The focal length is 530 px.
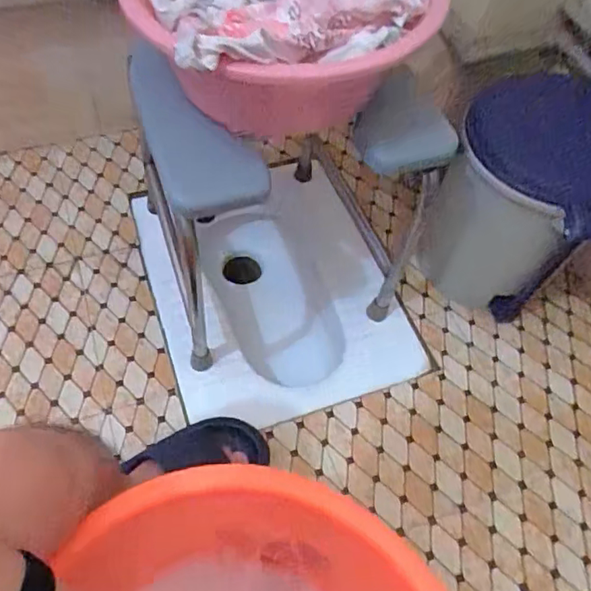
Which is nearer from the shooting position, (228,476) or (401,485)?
(228,476)

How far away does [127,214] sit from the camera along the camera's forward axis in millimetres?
991

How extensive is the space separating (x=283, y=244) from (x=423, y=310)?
0.322 meters

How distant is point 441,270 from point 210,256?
0.493m

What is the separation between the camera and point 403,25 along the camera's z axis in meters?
0.519

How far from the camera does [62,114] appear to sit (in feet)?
3.227

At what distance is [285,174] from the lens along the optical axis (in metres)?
1.094

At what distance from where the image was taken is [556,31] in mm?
872

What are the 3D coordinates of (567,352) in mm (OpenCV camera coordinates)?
(445, 93, 901)

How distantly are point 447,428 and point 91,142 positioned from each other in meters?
0.850

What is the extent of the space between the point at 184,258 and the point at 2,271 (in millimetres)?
456

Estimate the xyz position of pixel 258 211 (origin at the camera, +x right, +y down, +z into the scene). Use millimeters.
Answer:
(-79, -175, 1091)

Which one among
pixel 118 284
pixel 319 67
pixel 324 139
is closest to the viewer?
pixel 319 67

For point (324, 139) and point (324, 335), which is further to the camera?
point (324, 139)

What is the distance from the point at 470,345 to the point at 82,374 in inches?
24.94

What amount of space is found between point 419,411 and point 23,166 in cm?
87.8

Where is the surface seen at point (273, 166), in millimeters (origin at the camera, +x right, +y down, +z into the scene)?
(-48, -268, 1094)

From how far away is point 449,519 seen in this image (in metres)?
0.750

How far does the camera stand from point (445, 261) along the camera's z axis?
90.3cm

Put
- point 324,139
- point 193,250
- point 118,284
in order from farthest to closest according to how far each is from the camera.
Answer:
1. point 324,139
2. point 118,284
3. point 193,250

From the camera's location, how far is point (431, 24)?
518 millimetres

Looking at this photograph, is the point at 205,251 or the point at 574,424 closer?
the point at 574,424

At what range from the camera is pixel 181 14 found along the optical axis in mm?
554
